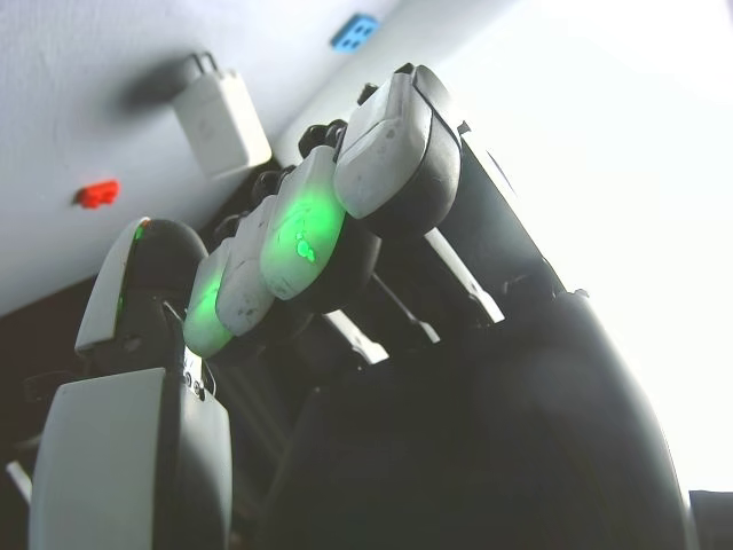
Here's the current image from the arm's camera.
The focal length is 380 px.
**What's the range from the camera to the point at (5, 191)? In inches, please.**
Around 11.9 in

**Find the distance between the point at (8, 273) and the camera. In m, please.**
Around 0.438 m

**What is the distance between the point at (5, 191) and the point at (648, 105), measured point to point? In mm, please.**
Around 684 mm

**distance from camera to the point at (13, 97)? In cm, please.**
Around 22.7 cm

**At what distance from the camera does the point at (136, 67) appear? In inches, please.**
Around 10.8 in

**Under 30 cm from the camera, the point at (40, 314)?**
No

